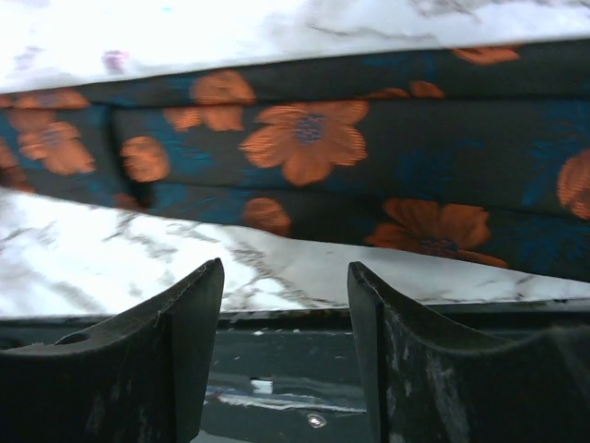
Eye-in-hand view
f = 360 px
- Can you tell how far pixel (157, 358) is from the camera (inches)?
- It's 3 in away.
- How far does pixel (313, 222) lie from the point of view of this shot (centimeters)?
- It's roughly 15 cm from the lens.
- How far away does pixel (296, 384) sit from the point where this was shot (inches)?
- That's 9 in.
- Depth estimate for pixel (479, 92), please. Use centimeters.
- Roughly 10 cm from the viewpoint.
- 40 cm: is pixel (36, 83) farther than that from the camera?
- No
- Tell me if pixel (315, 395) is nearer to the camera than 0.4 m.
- Yes
